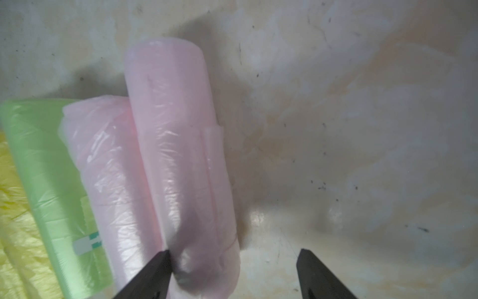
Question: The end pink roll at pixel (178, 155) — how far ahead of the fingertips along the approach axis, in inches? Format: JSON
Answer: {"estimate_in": 0.4}

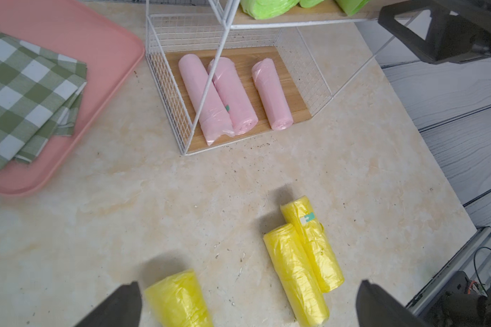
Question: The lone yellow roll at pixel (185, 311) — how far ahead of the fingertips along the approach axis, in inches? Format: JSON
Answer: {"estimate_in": 4.2}

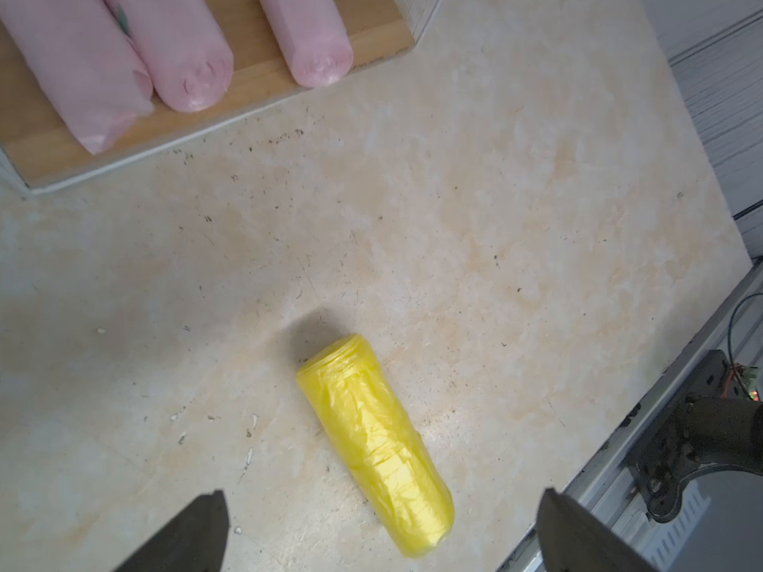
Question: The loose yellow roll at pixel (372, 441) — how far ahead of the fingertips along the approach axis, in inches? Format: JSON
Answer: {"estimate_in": 4.7}

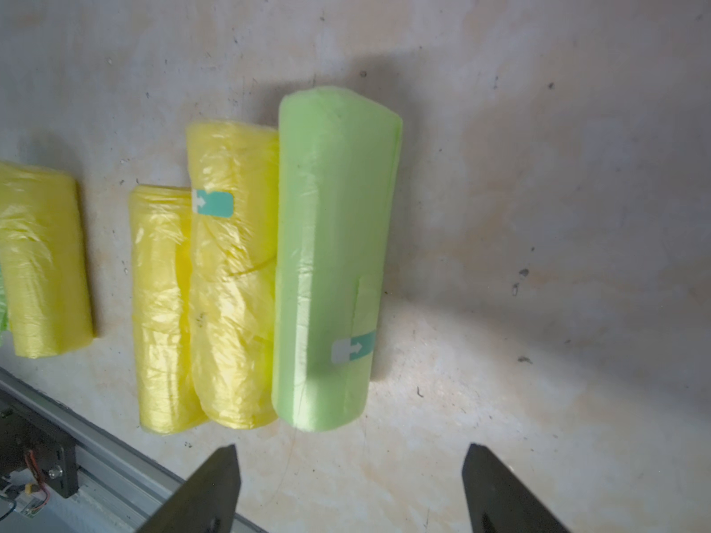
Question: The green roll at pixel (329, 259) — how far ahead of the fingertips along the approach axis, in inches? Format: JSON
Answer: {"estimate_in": 1.7}

